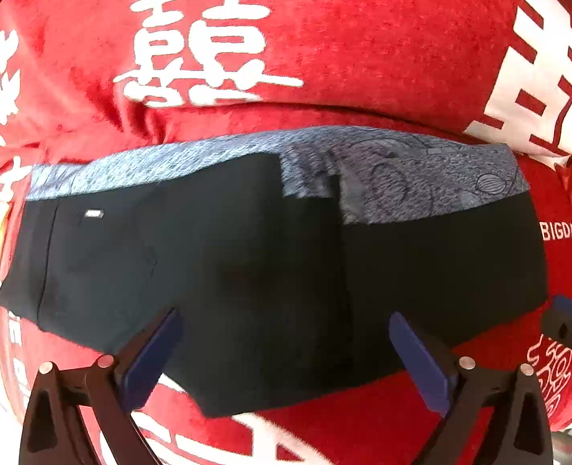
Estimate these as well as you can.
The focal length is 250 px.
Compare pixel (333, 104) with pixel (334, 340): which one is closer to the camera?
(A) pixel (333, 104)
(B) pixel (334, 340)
(B)
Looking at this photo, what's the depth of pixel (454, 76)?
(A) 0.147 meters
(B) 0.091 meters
(A)
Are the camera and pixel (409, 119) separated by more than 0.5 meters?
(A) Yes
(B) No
(B)
